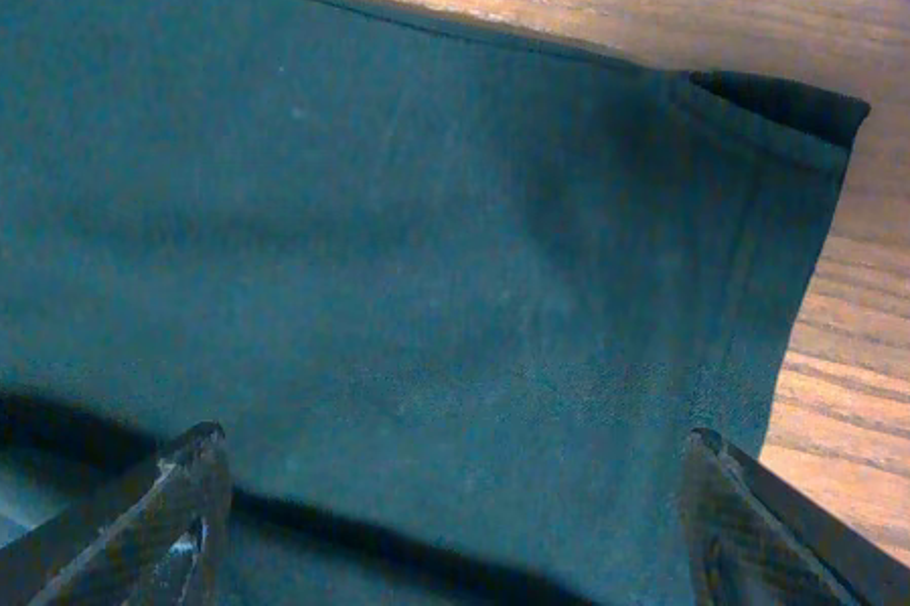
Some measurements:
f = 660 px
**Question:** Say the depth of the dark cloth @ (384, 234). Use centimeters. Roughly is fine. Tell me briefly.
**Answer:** Close to 19 centimeters.

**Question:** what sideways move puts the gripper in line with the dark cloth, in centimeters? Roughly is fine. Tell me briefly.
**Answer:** That's 2 centimeters left.

